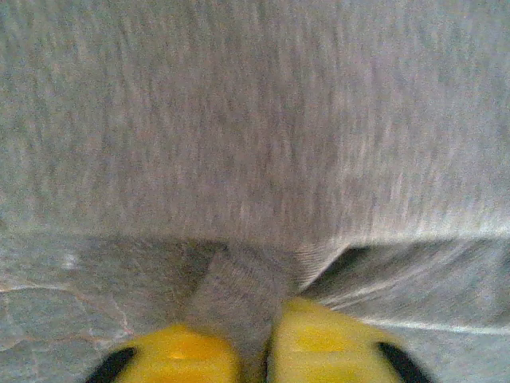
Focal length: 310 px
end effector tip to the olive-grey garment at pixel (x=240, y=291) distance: 0.5 inches.
